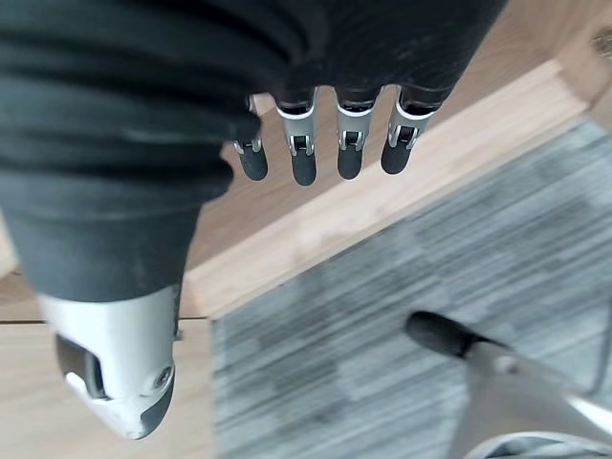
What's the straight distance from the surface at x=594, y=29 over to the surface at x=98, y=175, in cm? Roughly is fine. 65 centimeters.
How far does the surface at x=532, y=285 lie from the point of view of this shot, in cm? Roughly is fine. 54 centimeters.
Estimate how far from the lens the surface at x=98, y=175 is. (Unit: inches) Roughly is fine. 2 inches.
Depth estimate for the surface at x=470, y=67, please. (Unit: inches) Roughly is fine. 22 inches.
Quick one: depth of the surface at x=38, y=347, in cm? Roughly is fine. 33 centimeters.
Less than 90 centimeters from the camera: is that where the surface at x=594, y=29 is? Yes.
